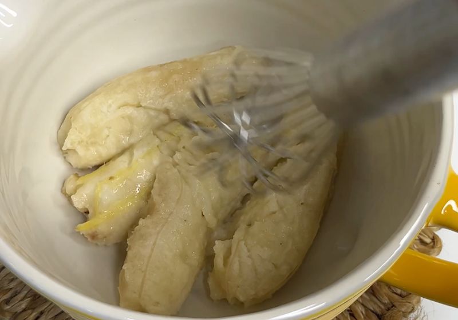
The distance of the whisk head at <263, 117> from the banana piece at <138, 107> is about 2.0 in.
The point at <373, 137> lies at a distance from the point at <122, 7> of about 4.5 in.
The camera is separated from the banana piece at <138, 107> by 12.3 in.
The distance separating the point at <346, 159> and the point at <189, 26> is roughly 3.5 in.
